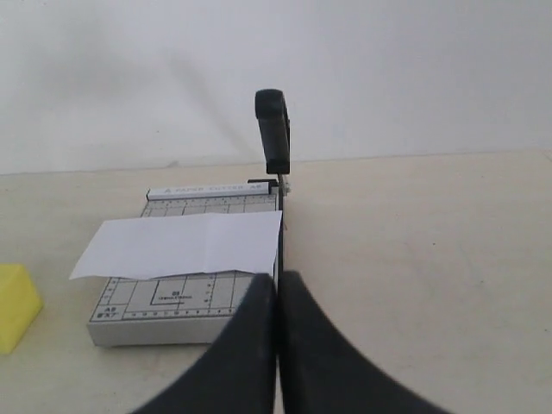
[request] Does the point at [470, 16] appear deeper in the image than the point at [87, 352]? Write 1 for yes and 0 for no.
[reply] 1
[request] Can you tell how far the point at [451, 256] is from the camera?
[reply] approx. 19.0 inches
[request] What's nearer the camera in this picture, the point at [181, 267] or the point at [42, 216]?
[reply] the point at [181, 267]
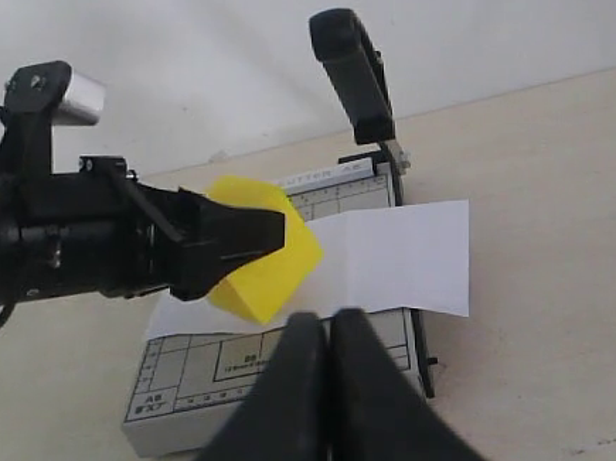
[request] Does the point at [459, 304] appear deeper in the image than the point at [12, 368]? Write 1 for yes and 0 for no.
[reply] 0
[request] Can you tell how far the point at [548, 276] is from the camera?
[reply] approx. 18.1 inches
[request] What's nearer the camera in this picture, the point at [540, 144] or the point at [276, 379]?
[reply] the point at [276, 379]
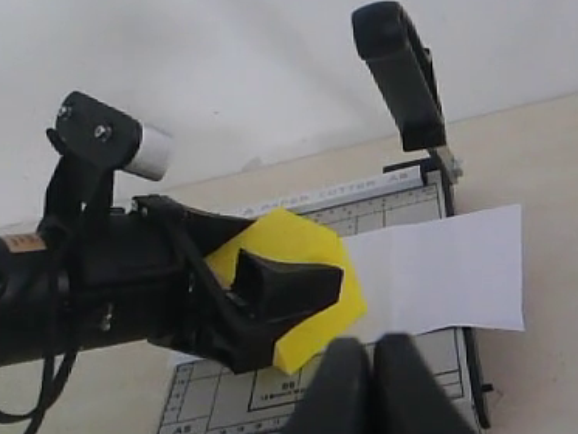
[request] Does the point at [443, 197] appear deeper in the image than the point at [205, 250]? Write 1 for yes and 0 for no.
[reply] 1
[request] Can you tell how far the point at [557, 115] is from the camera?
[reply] approx. 24.7 inches
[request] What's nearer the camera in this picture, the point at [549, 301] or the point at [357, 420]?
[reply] the point at [357, 420]
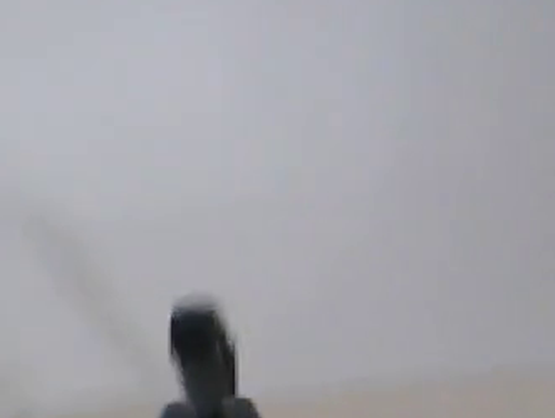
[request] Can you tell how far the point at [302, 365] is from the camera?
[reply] approx. 27.5 inches
